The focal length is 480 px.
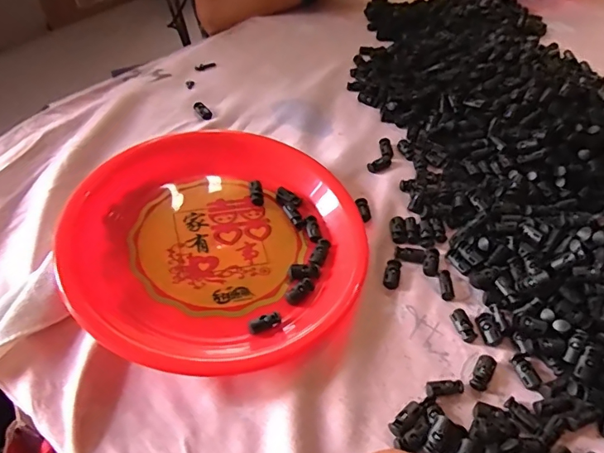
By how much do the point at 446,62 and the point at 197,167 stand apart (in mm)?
347

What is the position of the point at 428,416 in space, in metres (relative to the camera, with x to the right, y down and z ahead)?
(0.092, 0.137, 0.344)

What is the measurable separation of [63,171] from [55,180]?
1.9 centimetres

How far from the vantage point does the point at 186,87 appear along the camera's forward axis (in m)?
0.605

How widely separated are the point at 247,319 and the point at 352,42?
47.3 centimetres

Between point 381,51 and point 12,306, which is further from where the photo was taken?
point 381,51

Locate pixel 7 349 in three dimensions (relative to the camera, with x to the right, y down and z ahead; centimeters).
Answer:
(-22.6, 9.4, 36.4)

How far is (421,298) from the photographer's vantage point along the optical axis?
1.369 ft

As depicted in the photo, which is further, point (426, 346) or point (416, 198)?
point (416, 198)

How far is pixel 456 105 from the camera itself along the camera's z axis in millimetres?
556

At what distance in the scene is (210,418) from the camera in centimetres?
34.5

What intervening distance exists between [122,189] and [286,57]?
335mm

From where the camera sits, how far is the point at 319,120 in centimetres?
57.5

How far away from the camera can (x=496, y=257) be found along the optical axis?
425 millimetres

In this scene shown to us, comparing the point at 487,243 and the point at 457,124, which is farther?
the point at 457,124

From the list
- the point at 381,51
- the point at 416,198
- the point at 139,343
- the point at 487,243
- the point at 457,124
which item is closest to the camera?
the point at 139,343

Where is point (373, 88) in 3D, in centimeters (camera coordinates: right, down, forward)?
(9.1, -17.5, 60.2)

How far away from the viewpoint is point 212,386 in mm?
360

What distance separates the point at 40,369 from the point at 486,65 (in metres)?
0.562

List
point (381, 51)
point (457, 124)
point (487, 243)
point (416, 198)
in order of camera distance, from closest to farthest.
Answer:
1. point (487, 243)
2. point (416, 198)
3. point (457, 124)
4. point (381, 51)

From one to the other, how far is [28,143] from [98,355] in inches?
11.03

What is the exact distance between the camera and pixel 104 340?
363 millimetres

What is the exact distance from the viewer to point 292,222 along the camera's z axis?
0.456 metres
